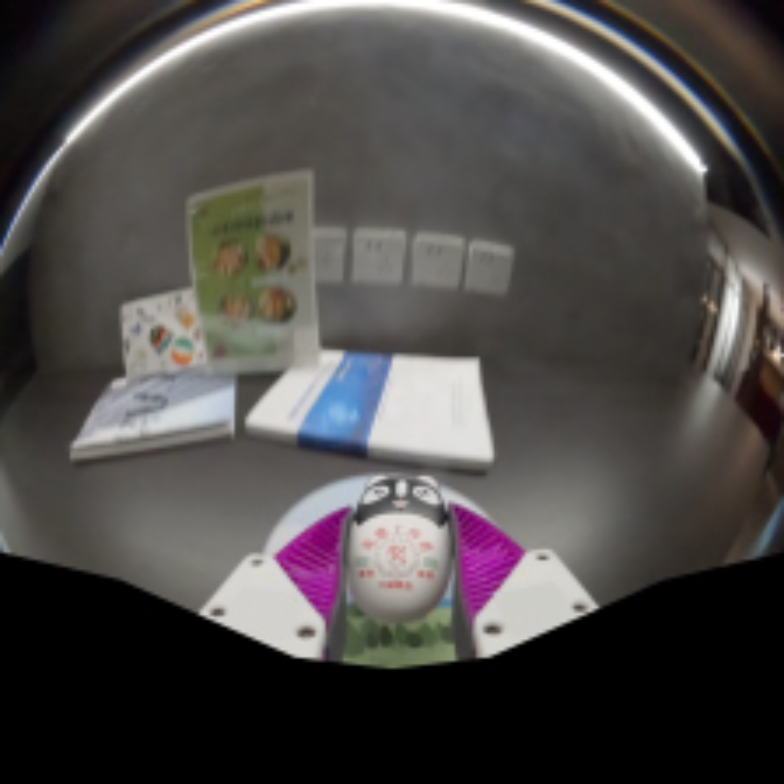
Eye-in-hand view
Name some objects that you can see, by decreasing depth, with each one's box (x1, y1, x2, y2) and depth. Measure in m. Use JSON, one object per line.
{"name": "white wall socket", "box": [466, 242, 514, 298], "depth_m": 0.518}
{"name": "white wall socket", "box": [413, 234, 466, 290], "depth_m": 0.502}
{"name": "white wall socket", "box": [354, 228, 406, 284], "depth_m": 0.485}
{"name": "white wall socket", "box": [315, 228, 346, 284], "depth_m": 0.467}
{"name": "white patterned card", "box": [119, 287, 206, 378], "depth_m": 0.452}
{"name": "white and blue book", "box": [245, 350, 494, 469], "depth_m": 0.395}
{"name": "white and blue book", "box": [70, 374, 234, 462], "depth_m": 0.337}

